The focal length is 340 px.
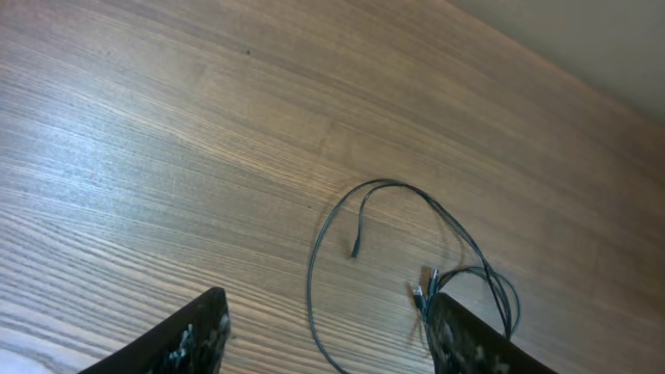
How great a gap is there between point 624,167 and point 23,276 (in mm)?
870

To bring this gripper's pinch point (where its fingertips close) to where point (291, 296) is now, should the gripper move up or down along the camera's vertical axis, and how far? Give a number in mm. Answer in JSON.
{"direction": "down", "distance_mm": 89}

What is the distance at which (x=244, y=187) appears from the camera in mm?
387

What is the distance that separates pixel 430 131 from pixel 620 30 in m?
0.352

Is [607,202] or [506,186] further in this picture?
[607,202]

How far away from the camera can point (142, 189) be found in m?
0.354

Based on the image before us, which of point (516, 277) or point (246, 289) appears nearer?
point (246, 289)

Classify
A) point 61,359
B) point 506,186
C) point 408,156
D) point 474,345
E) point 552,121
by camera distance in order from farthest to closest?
point 552,121 → point 506,186 → point 408,156 → point 61,359 → point 474,345

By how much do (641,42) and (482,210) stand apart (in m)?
0.382

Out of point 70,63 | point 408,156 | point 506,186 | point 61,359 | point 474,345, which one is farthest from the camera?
point 506,186

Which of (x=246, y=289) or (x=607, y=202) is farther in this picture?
(x=607, y=202)

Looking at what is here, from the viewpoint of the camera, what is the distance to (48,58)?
35.0 centimetres

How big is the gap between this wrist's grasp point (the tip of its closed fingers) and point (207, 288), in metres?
0.299

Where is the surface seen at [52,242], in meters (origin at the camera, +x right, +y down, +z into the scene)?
(-0.270, 0.053, 0.321)

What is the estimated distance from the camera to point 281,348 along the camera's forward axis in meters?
0.365

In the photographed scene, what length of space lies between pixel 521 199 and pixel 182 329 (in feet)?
1.783

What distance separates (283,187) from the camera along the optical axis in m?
0.401

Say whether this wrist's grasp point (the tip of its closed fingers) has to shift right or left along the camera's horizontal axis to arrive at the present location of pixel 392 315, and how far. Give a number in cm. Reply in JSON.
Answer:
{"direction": "right", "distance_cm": 7.3}

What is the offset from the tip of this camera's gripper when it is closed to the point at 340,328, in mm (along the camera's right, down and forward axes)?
(9, 129, 293)

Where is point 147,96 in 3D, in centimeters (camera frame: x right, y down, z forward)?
(-20.8, -10.2, 37.3)

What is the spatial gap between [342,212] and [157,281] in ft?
0.705

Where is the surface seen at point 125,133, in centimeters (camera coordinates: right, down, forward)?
(-22.3, -5.8, 35.9)

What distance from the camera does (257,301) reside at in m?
0.367

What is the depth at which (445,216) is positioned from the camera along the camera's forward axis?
1.518ft

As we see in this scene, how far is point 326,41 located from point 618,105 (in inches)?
22.68

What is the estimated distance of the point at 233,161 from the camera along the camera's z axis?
388 mm

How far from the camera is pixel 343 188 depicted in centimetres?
42.4
